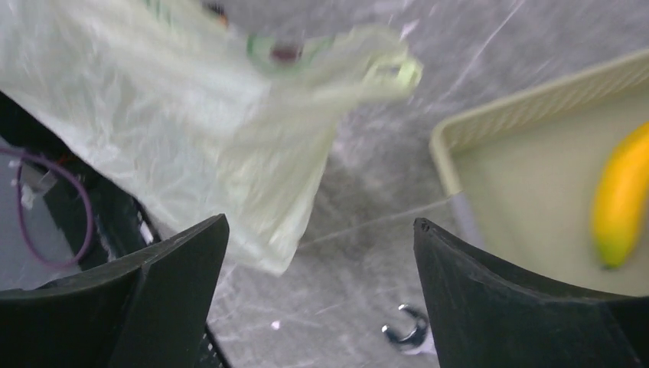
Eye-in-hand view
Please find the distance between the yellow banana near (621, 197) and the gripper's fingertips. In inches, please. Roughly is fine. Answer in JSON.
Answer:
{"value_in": 12}
